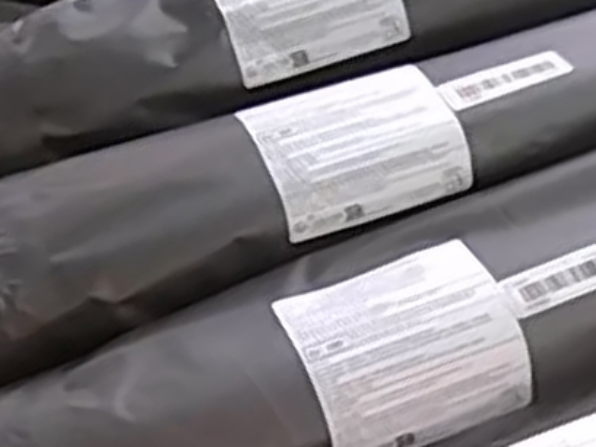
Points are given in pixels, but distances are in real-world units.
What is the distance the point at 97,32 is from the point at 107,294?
0.534 feet

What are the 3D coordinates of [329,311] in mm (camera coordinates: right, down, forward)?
(13, 41, 513)

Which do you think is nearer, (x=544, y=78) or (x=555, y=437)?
(x=555, y=437)

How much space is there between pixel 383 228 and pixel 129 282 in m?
0.129

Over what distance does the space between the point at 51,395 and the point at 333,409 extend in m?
0.126

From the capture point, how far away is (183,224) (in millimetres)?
532

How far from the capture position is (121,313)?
522mm

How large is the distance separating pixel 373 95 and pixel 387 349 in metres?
0.145

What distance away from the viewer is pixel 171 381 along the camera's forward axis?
49.1 centimetres

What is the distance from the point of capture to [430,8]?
629 millimetres

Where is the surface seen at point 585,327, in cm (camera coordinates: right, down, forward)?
(13.2, 4.8, 53.2)

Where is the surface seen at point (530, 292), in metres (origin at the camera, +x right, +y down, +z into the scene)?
(0.106, 0.032, 0.522)

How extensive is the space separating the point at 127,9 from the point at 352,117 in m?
0.148

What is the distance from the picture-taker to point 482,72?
0.583 metres

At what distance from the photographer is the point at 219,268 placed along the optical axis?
53.3 cm

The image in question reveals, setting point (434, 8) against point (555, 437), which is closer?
point (555, 437)

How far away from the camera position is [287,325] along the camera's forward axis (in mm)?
511

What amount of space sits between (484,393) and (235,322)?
0.383 ft

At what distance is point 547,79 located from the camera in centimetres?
58.5

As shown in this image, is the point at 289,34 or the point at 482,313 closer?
the point at 482,313

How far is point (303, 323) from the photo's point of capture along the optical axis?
0.510m
